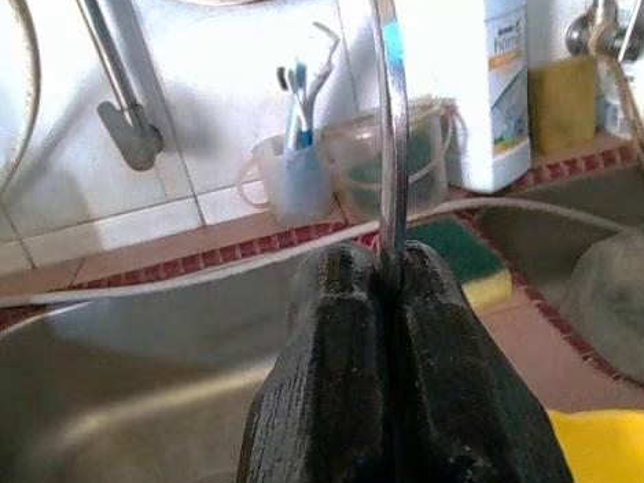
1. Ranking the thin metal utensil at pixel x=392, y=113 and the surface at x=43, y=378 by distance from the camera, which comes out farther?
the surface at x=43, y=378
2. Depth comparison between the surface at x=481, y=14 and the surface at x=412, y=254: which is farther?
the surface at x=481, y=14
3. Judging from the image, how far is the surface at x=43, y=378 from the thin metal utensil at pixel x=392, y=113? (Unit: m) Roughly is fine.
0.55 metres
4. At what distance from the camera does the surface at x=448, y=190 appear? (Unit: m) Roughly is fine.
0.55 metres
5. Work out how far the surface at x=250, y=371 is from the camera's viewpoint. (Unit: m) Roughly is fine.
0.57 metres
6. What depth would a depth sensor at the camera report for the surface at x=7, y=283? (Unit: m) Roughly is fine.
0.57 metres
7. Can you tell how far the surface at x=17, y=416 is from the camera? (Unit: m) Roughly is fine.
0.51 metres
